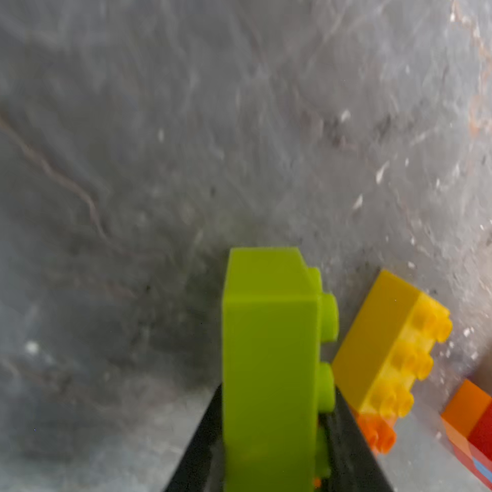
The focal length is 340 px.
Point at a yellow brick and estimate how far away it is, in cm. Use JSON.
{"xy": [382, 357], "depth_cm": 12.3}
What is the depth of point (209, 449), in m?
0.069
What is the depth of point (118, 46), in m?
0.064
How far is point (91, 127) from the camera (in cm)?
6.5
